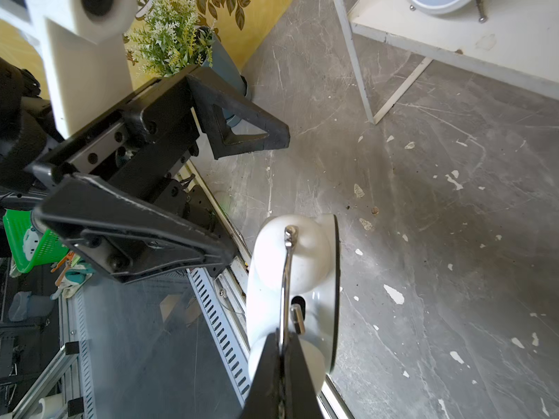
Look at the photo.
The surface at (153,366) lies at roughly 0.433 m from the camera.
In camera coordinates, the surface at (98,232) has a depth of 0.107 m.
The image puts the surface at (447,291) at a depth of 0.265 m.
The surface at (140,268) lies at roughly 0.136 m from the camera.
